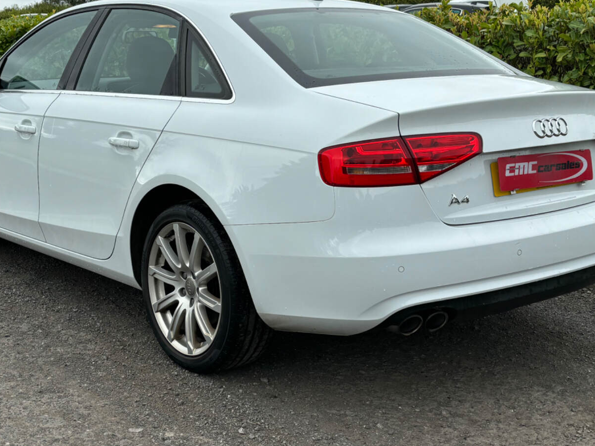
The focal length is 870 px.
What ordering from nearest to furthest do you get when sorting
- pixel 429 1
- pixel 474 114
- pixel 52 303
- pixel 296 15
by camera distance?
pixel 474 114 → pixel 296 15 → pixel 52 303 → pixel 429 1

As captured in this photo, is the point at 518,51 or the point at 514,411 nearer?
the point at 514,411

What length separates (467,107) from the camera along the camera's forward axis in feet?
10.4

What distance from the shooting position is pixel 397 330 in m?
3.20

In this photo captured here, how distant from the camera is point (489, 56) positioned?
4280mm

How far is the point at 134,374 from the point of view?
3918 mm

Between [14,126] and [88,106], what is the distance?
750mm

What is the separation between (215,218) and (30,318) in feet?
5.44

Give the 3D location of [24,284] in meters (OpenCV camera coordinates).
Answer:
(-1.67, 0.37, 5.29)

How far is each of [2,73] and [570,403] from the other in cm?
371

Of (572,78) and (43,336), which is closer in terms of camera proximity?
(43,336)

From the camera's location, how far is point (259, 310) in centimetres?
339

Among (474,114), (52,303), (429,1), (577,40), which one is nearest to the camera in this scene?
(474,114)

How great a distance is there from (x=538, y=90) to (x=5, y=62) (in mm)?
3284

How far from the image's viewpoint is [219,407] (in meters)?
3.58

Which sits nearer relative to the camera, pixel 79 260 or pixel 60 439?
pixel 60 439

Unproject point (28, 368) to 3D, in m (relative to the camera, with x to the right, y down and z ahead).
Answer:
(-1.24, 0.67, 3.97)

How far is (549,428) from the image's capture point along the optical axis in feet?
11.1

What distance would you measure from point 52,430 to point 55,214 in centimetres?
143

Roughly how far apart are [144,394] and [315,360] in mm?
833

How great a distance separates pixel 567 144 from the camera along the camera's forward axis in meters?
3.50

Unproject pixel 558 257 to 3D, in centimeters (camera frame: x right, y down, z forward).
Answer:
(101, 13, 339)

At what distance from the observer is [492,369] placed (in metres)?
3.97
